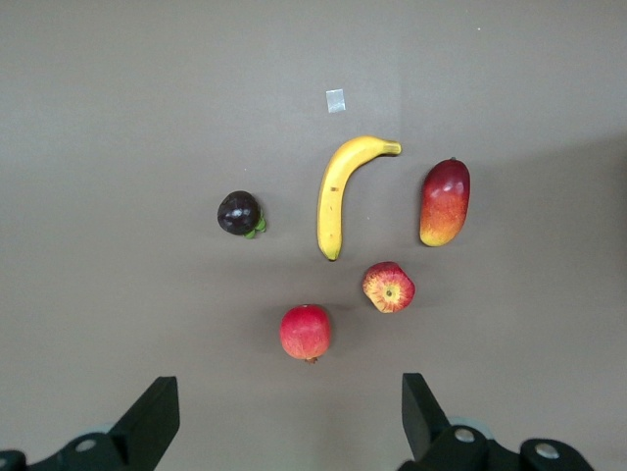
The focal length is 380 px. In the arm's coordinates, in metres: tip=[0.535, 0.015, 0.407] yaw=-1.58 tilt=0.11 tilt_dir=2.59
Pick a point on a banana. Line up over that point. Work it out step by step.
Banana: at (358, 151)
Where the gripper would land: (325, 233)
Error right in the image: about 0.046 m
Error up in the image: about 0.111 m
Image right, in the arm's axes = (cos(yaw), sin(yaw)) = (cos(-1.58), sin(-1.58)) = (-0.009, -1.000)
Image up, in the arm's axes = (-sin(yaw), cos(yaw)) = (1.000, -0.009)
Move = error right * image right + error up * image up = 0.046 * (-0.009, -1.000) + 0.111 * (1.000, -0.009) = (0.111, -0.047) m
Goal = tip + move = (0.535, 0.015) + (0.111, -0.047) = (0.646, -0.032) m
Length of the move = sqrt(0.111^2 + (-0.047)^2) = 0.121 m
Lined up before the move (within 0.02 m)? 0.121 >= 0.02, so no
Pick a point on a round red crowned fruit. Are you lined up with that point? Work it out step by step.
Round red crowned fruit: at (306, 326)
Where the gripper would land: (325, 233)
Error right in the image: about -0.028 m
Error up in the image: about -0.128 m
Image right, in the arm's axes = (cos(yaw), sin(yaw)) = (cos(-1.58), sin(-1.58)) = (-0.009, -1.000)
Image up, in the arm's axes = (-sin(yaw), cos(yaw)) = (1.000, -0.009)
Move = error right * image right + error up * image up = -0.028 * (-0.009, -1.000) + (-0.128) * (1.000, -0.009) = (-0.128, 0.029) m
Goal = tip + move = (0.535, 0.015) + (-0.128, 0.029) = (0.407, 0.044) m
Length of the move = sqrt((-0.128)^2 + 0.029^2) = 0.131 m
Lined up (within 0.02 m)? 0.131 >= 0.02, so no
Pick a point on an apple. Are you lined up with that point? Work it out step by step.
Apple: at (388, 287)
Where the gripper would land: (325, 233)
Error right in the image: about 0.086 m
Error up in the image: about -0.069 m
Image right, in the arm's axes = (cos(yaw), sin(yaw)) = (cos(-1.58), sin(-1.58)) = (-0.009, -1.000)
Image up, in the arm's axes = (-sin(yaw), cos(yaw)) = (1.000, -0.009)
Move = error right * image right + error up * image up = 0.086 * (-0.009, -1.000) + (-0.069) * (1.000, -0.009) = (-0.070, -0.085) m
Goal = tip + move = (0.535, 0.015) + (-0.070, -0.085) = (0.465, -0.070) m
Length of the move = sqrt((-0.070)^2 + (-0.085)^2) = 0.110 m
Lined up (within 0.02 m)? 0.110 >= 0.02, so no
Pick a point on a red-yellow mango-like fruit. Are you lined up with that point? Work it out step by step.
Red-yellow mango-like fruit: at (447, 182)
Where the gripper would land: (325, 233)
Error right in the image: about 0.162 m
Error up in the image: about 0.070 m
Image right, in the arm's axes = (cos(yaw), sin(yaw)) = (cos(-1.58), sin(-1.58)) = (-0.009, -1.000)
Image up, in the arm's axes = (-sin(yaw), cos(yaw)) = (1.000, -0.009)
Move = error right * image right + error up * image up = 0.162 * (-0.009, -1.000) + 0.070 * (1.000, -0.009) = (0.069, -0.163) m
Goal = tip + move = (0.535, 0.015) + (0.069, -0.163) = (0.604, -0.148) m
Length of the move = sqrt(0.069^2 + (-0.163)^2) = 0.177 m
Lined up (within 0.02 m)? 0.177 >= 0.02, so no
